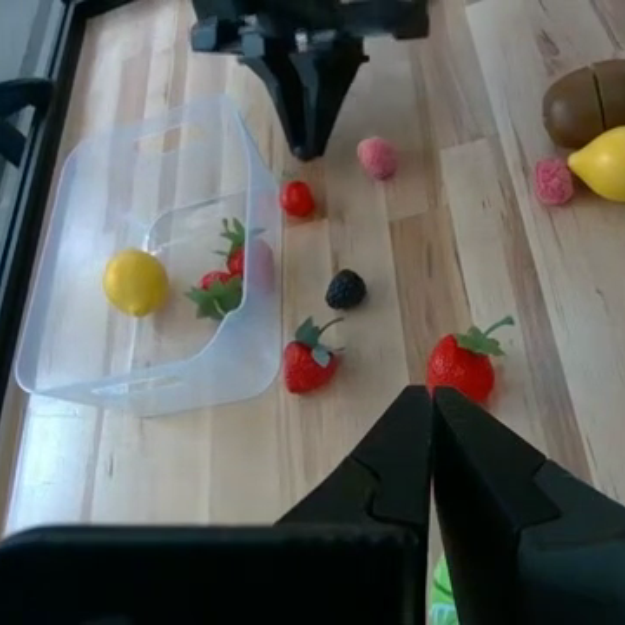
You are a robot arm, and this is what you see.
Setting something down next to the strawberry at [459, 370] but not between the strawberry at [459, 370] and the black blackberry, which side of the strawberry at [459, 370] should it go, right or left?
right
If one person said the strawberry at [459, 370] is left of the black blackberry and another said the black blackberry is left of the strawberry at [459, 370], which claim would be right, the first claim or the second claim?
the second claim
